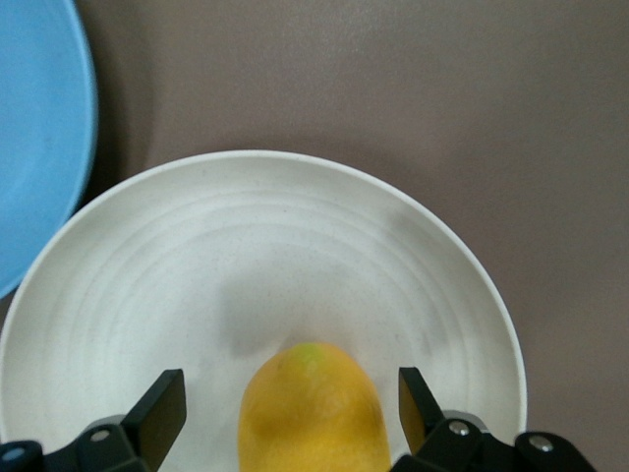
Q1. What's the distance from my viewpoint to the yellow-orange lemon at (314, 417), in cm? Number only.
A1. 13.8

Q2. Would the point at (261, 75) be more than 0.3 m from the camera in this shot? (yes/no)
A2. no

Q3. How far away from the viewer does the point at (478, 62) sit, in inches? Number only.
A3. 6.5

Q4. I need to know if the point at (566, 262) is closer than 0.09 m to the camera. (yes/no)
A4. no

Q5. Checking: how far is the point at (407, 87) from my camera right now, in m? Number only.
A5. 0.168

